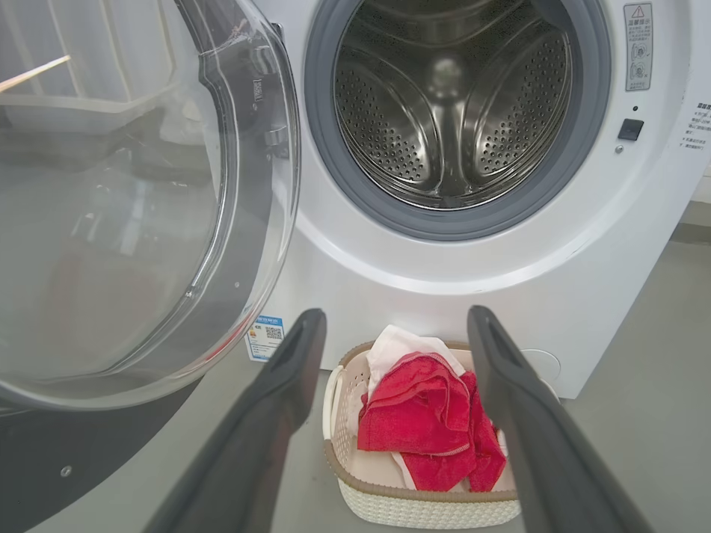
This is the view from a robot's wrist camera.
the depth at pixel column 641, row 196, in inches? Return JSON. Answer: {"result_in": 15.2}
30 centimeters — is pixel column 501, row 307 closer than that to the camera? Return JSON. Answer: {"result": false}
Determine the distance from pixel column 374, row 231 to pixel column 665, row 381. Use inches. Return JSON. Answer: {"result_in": 26.5}
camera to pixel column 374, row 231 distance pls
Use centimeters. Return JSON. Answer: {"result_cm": 51.2}
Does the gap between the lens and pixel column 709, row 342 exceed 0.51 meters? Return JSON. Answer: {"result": true}
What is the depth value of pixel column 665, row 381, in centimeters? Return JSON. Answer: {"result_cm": 64.4}
